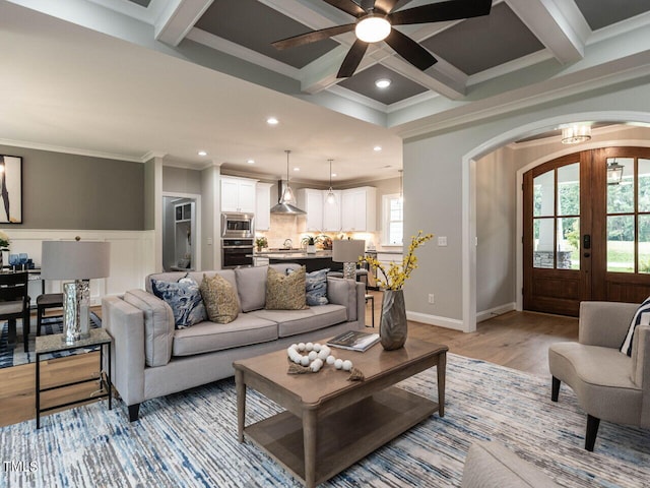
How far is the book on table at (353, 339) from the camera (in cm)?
238.9
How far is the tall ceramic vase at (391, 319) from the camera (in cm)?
228.1
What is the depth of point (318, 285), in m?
3.705
